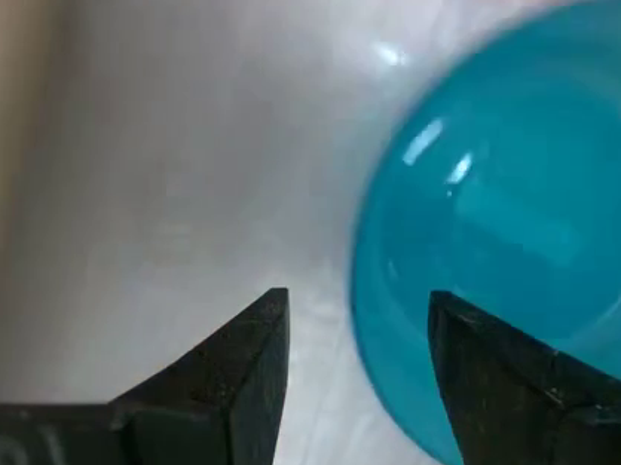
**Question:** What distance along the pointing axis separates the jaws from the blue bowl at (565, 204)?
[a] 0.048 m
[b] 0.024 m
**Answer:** [a]

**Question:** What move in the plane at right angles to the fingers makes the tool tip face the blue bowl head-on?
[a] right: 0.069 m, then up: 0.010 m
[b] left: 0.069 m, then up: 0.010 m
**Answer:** [a]

